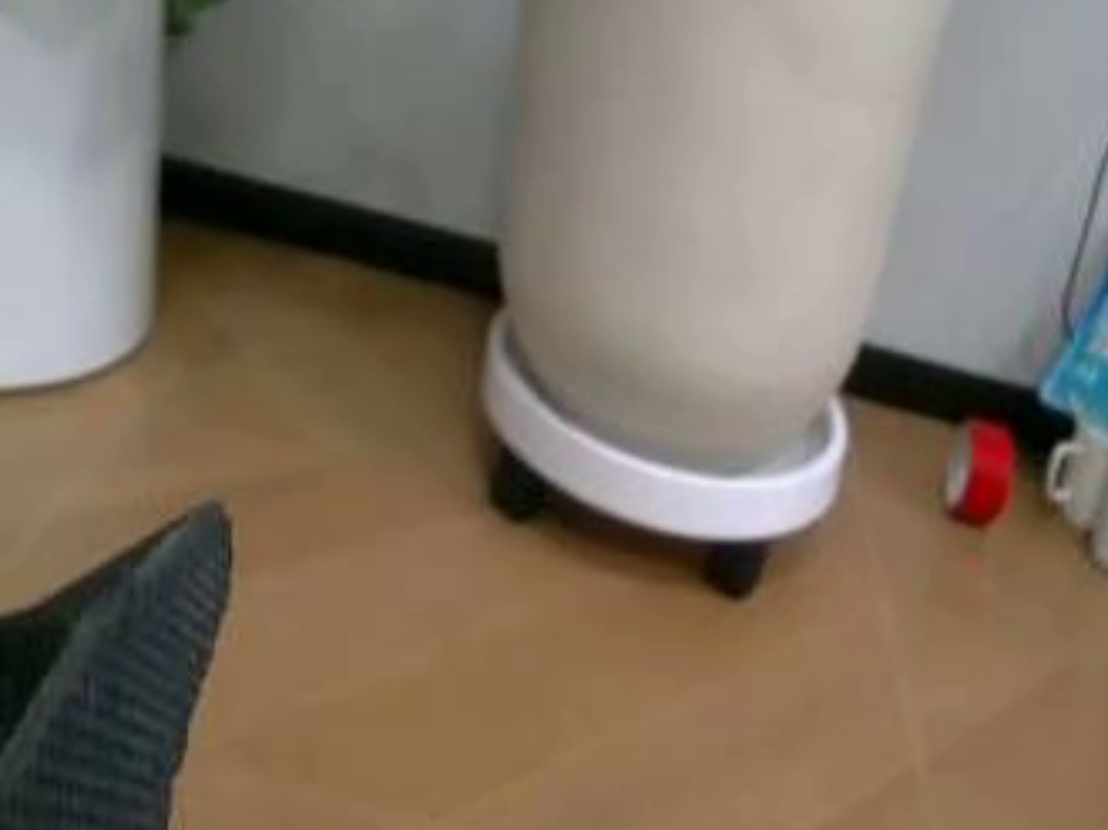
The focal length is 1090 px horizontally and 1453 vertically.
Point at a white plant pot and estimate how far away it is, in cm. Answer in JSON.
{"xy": [710, 146], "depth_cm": 94.1}
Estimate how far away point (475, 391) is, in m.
1.349
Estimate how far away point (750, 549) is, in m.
1.115
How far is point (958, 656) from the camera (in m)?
1.132
